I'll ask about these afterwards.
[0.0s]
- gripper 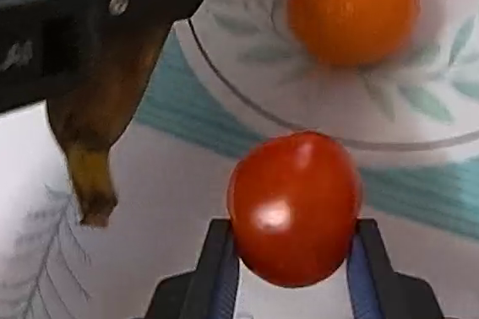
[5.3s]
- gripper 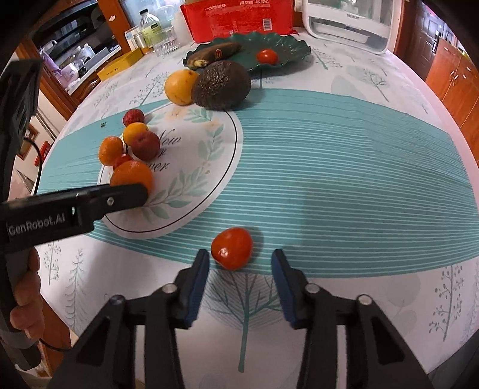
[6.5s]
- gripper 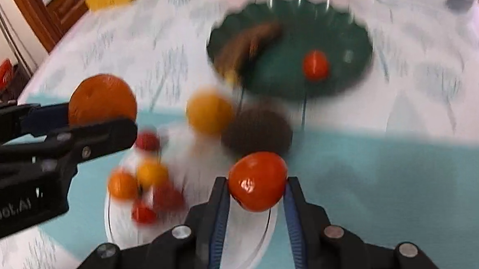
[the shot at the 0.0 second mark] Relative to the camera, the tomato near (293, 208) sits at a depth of 11.1 cm.
